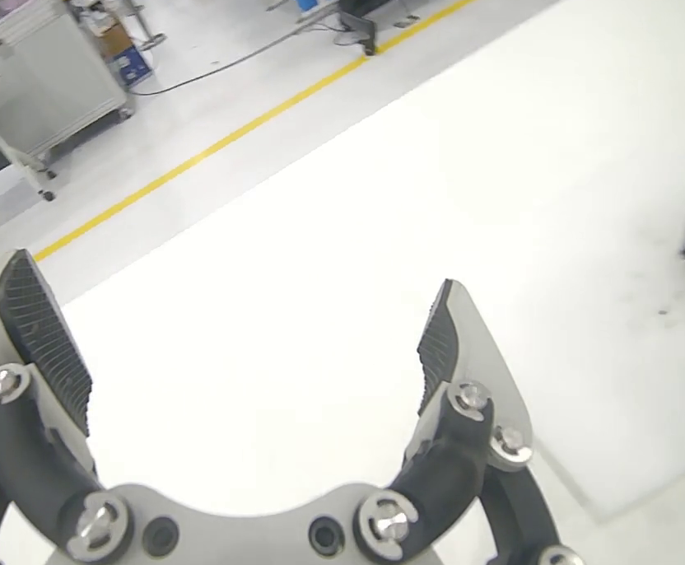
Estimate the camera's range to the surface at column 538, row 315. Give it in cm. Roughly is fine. 32
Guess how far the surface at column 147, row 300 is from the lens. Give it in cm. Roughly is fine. 42
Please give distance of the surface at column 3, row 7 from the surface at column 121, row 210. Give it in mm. 1802
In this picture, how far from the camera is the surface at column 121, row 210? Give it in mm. 1938
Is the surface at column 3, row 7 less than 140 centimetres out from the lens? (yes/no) No
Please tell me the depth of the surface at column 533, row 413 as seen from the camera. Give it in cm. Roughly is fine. 28
